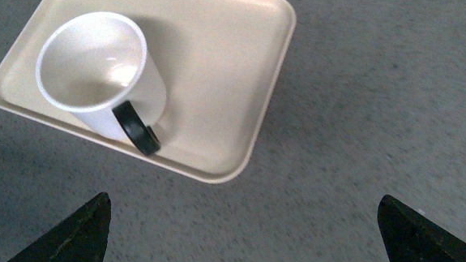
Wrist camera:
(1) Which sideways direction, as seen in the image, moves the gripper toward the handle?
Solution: left
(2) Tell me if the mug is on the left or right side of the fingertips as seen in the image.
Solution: left
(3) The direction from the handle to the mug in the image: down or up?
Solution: up
